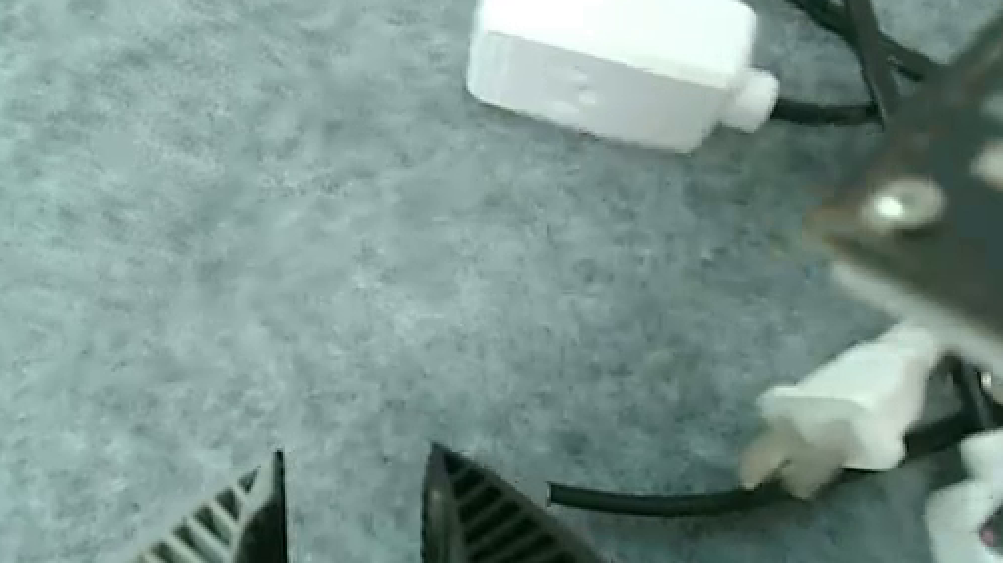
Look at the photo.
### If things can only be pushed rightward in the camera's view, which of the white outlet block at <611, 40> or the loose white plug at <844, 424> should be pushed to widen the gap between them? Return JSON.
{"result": "the loose white plug"}

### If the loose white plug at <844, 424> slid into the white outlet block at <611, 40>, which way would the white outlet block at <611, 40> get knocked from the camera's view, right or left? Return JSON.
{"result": "left"}

